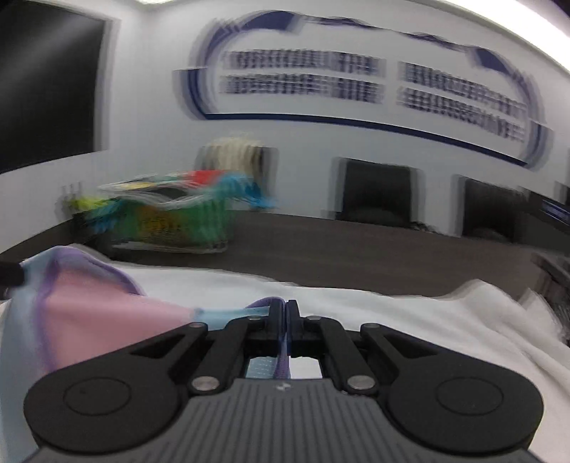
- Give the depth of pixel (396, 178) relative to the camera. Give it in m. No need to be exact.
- about 1.18 m
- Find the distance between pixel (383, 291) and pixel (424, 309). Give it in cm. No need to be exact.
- about 9 cm
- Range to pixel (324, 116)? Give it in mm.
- about 2003 mm
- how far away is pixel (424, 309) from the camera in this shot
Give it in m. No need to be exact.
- about 0.40 m
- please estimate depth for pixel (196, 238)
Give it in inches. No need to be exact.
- about 24 in
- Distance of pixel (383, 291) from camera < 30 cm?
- nope
